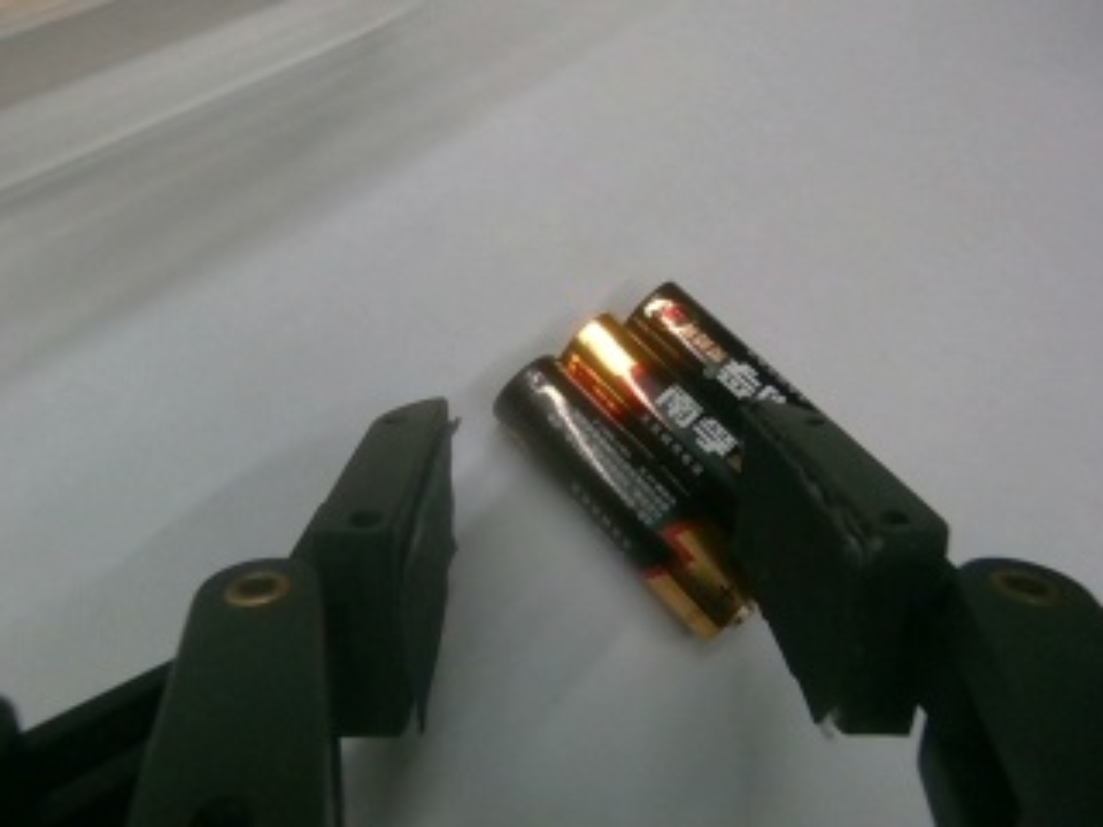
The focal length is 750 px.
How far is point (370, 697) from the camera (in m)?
0.07
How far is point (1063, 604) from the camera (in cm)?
6.4
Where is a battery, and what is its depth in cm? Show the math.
Position in the image: (563, 425)
Edge pixels: (513, 379), (741, 618)
Span in the image = sqrt((741 - 513)**2 + (618 - 379)**2) = 330 px
True span ~ 5.1 cm
Distance from the camera = focal length * true span / span in the image = 750 * 5.1 / 330 = 11.6 cm
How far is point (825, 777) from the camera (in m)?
0.11
